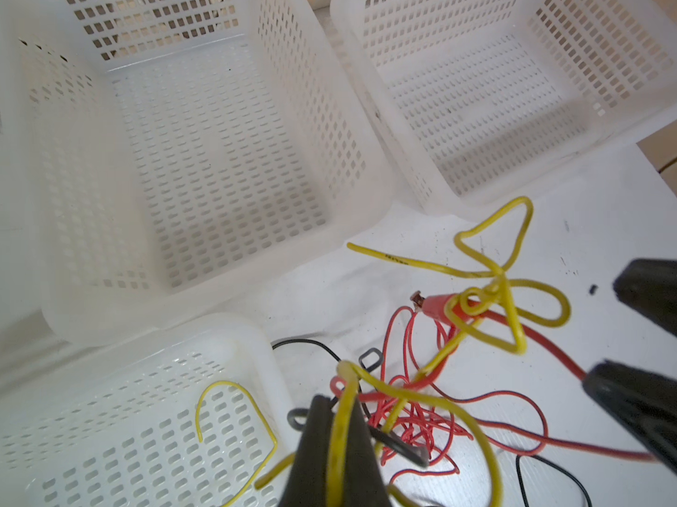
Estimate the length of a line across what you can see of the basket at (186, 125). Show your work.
Real span ≈ 26.1 cm
Edge pixels: (19, 162), (352, 90)
Span in pixels = √((352 - 19)² + (162 - 90)²) = 341 px
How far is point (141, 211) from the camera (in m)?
0.33
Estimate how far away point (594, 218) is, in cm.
38.4
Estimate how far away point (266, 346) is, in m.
0.21
